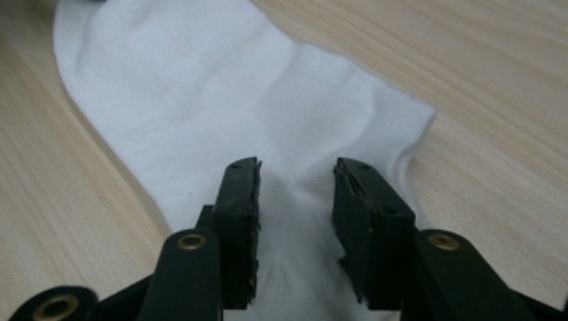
Let me know the depth of point (x=543, y=262). (in centimetres) Round it. Number only. Answer: 11
how far past point (x=361, y=217) is point (x=406, y=109), depth-wise
(in centimetres) Round it. Number only. Answer: 3
From where this photo was taken, how far away is point (x=307, y=29) (centimetres)? Round it. Number only. Answer: 15
Point (x=7, y=65) — depth (centimetres)? Round it. Number only. Answer: 15
How far away from the viewer does point (x=130, y=272) sit (centimetres)? Round it. Number only. Answer: 11
Taking depth into account, what's the distance between point (x=130, y=272) and point (x=7, y=65) (centimetres)? Round it. Number only. Answer: 12
